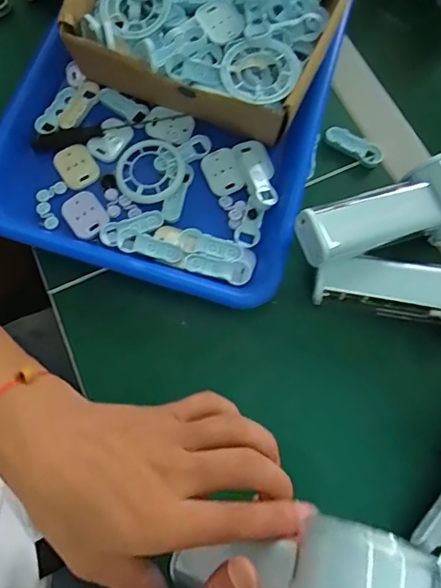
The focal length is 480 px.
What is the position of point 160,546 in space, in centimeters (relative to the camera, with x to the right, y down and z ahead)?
(-2.8, 11.4, 24.3)

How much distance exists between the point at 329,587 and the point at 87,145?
0.342 meters

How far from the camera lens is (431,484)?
35.1cm

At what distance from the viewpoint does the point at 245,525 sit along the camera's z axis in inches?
9.67

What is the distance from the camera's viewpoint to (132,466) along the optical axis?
247 mm

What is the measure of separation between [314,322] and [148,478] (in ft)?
0.600

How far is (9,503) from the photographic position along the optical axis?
14.08 inches

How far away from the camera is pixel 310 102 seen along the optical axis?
0.376 metres

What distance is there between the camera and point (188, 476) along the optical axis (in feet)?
0.824

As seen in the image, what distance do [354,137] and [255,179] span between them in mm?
100

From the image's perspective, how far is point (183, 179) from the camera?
38.2 cm

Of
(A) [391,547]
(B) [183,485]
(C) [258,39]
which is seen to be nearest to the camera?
(A) [391,547]

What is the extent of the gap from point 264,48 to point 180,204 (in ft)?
0.450

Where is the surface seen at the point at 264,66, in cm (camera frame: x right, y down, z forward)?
(3.4, -18.0, 35.0)

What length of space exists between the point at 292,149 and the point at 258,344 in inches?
6.35

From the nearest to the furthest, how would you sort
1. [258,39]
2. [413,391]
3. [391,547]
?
[391,547]
[258,39]
[413,391]

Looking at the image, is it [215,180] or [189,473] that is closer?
[189,473]

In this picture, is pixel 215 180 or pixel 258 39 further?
pixel 215 180

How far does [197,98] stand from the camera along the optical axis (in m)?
0.340

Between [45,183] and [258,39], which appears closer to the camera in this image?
[258,39]

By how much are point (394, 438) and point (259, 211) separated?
194mm

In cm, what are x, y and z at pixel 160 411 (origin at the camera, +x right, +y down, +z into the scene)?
(-3.5, 6.3, 28.2)

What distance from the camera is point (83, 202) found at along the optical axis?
0.378m
